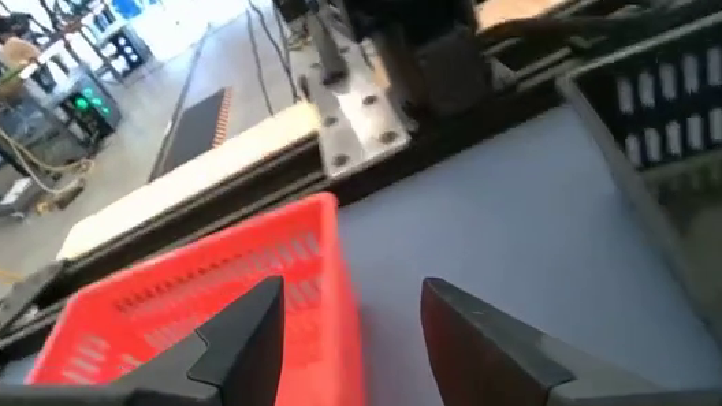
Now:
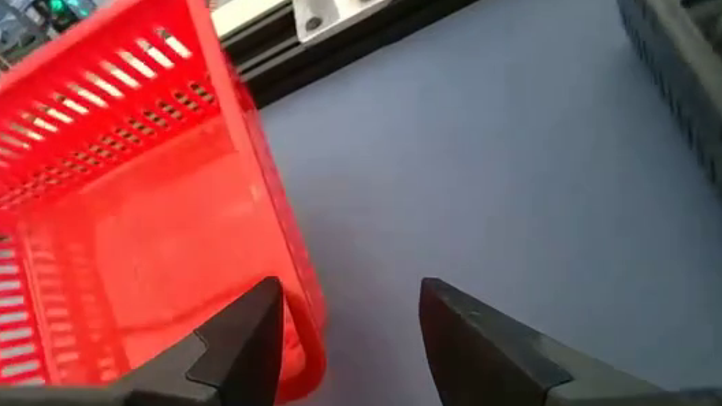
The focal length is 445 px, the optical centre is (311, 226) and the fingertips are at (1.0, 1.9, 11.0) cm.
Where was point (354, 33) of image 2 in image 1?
[378, 169]
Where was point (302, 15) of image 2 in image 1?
[329, 151]
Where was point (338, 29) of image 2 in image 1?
[363, 167]
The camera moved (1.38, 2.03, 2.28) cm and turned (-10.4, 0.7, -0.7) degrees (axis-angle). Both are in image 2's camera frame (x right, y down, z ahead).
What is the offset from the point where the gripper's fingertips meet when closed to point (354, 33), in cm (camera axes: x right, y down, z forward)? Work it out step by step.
In image 1: (378, 169)
Lens distortion: small
Without the rotation = (378, 169) rotated by (10.4, -0.7, 0.7) degrees = (376, 85)
Shift in y = 85 − 33 = 52 px
Pixels from centre = 85 − 226 = -141 px
Depth = (focal length × move down − pixels from centre × move ahead) ÷ shift = (445 × 2.03 − (-141) × 2.28) ÷ 52 = (903.35 − (-321.48)) ÷ 52 = 1224.83 ÷ 52 = 23.6 cm
Right of the camera = (x − centre x) × depth ÷ focal length = (354 − 311) × 23.6 ÷ 445 = 2.3 cm
Down from the camera = (y − centre y) × depth ÷ focal length = (33 − 226) × 23.6 ÷ 445 = -10.2 cm
From the fingertips = (right, down, depth) − fingertips = (2.3, -10.2, 23.6) − (1.0, 1.9, 11.0) = (1.3, -12.1, 12.6) cm
Would the fingertips close on that exact spot? no
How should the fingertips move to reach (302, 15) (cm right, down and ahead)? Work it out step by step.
In image 1: (329, 151)
Lens distortion: small
Without the rotation = (329, 151) rotated by (10.4, -0.7, 0.7) degrees = (326, 65)
Shift in y = 65 − 15 = 50 px
Pixels from centre = 65 − 226 = -161 px
Depth = (focal length × move down − pixels from centre × move ahead) ÷ shift = (445 × 2.03 − (-161) × 2.28) ÷ 50 = (903.35 − (-367.08)) ÷ 50 = 1270.43 ÷ 50 = 25.4 cm
Right of the camera = (x − centre x) × depth ÷ focal length = (302 − 311) × 25.4 ÷ 445 = -0.5 cm
Down from the camera = (y − centre y) × depth ÷ focal length = (15 − 226) × 25.4 ÷ 445 = -12.0 cm
From the fingertips = (right, down, depth) − fingertips = (-0.5, -12.0, 25.4) − (1.0, 1.9, 11.0) = (-1.5, -13.9, 14.4) cm
Would the fingertips close on that exact spot? no
